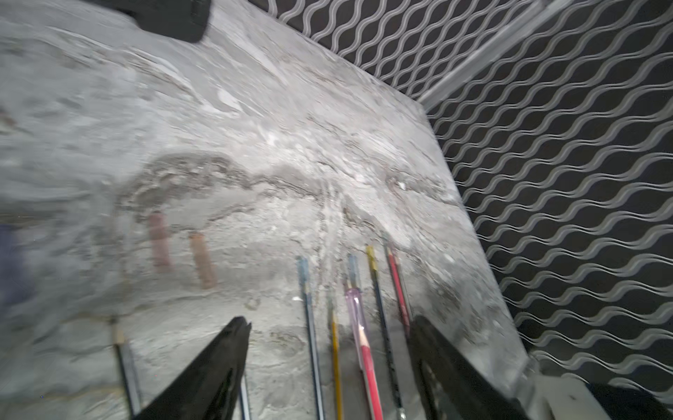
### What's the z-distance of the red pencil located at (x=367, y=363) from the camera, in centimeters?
27.1

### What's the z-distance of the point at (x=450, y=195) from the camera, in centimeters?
63.3

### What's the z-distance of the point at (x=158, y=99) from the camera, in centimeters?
24.1

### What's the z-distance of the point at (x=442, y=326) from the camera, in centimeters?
38.9

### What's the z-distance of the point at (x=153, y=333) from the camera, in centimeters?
17.3

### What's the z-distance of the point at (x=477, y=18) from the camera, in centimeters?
58.9

